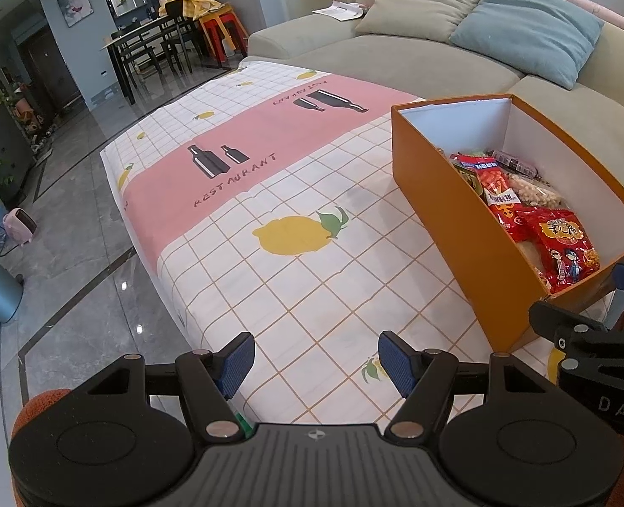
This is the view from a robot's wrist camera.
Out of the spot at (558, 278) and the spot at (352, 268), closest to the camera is the spot at (558, 278).
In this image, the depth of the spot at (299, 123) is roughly 59.1 cm.
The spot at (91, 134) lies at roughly 229.7 cm from the camera.
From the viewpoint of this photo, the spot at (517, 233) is 29.8 cm away.
